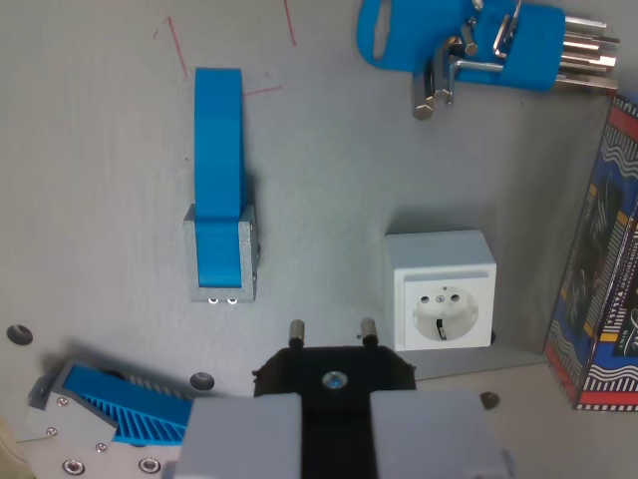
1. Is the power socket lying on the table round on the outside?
No, the outside of the power socket is square.
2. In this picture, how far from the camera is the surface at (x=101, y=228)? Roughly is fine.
40 centimeters.
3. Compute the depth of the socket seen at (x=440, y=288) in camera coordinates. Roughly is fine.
38 centimeters.
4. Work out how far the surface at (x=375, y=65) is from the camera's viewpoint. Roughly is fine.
34 centimeters.
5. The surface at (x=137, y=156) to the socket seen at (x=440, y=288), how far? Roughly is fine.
20 centimeters.
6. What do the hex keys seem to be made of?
Shiny metal, probably steel.
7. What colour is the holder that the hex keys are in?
The hex key holder is blue.
